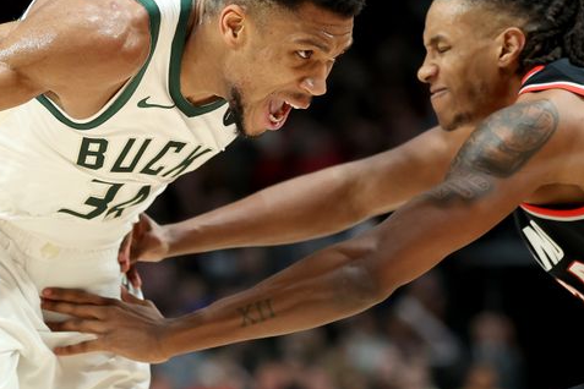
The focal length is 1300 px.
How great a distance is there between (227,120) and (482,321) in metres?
7.21

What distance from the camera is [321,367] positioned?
34.3ft

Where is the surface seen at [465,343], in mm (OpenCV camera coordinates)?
(1492, 1278, 11350)

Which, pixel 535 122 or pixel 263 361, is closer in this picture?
pixel 535 122

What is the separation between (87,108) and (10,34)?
316mm

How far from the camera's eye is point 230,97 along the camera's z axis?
3860 mm

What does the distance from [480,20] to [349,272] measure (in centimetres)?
91

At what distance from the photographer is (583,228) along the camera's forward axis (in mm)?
3533

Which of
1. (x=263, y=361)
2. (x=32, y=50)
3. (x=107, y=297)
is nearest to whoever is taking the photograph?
(x=32, y=50)

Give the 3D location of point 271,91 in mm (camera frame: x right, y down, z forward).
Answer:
(-61, -304, 3823)

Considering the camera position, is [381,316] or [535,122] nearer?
[535,122]

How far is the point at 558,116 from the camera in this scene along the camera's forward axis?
11.3ft

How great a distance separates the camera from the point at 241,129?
393cm

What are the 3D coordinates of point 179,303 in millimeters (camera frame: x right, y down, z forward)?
(-906, 882, 10472)

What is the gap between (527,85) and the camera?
364 centimetres

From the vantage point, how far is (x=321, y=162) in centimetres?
1173

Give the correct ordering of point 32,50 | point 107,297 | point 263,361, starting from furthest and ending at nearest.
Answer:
point 263,361 → point 107,297 → point 32,50

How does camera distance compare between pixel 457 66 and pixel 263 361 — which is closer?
pixel 457 66

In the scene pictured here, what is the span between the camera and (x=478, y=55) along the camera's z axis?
3862 millimetres

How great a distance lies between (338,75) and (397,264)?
1000cm

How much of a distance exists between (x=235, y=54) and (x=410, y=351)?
725 cm

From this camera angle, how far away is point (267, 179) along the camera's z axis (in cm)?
1186

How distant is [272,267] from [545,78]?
24.7ft
